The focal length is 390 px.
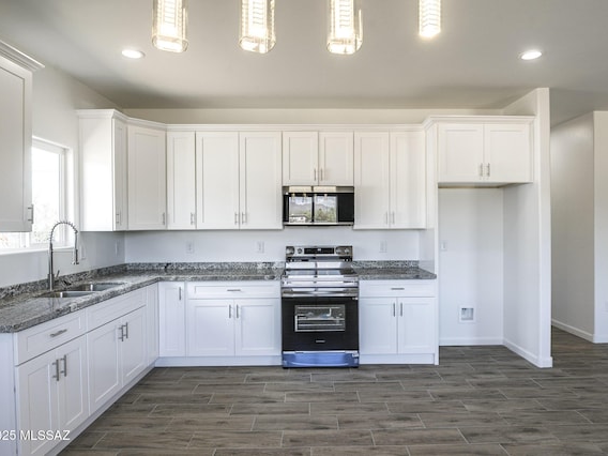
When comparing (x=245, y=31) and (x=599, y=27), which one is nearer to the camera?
(x=245, y=31)

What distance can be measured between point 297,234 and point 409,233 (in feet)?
4.16

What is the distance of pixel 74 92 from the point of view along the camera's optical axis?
3.57 metres

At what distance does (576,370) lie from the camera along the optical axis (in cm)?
353

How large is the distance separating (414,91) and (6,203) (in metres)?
3.40

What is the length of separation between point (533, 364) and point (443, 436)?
1.79 metres

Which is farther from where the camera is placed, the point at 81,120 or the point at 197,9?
the point at 81,120

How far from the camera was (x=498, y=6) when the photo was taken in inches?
91.0

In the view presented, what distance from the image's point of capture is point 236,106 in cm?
429

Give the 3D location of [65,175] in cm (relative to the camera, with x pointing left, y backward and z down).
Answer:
(212, -352, -47)

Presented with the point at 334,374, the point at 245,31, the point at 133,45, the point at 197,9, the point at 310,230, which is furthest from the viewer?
the point at 310,230

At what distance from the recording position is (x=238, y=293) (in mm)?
3762

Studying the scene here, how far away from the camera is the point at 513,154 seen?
3737 millimetres

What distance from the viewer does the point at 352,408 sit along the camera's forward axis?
287 cm

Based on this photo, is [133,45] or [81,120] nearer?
[133,45]

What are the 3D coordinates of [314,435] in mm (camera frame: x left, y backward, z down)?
(-68, -2523, 1358)

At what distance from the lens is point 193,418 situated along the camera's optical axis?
2.79m

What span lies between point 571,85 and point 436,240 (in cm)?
192

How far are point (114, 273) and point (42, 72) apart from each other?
1948 mm

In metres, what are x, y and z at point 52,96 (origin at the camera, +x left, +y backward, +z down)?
(2.07, -3.27, -1.08)

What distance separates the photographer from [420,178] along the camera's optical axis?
4006mm

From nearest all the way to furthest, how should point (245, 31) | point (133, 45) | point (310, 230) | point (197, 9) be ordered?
point (245, 31) < point (197, 9) < point (133, 45) < point (310, 230)

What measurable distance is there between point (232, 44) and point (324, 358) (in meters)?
2.79
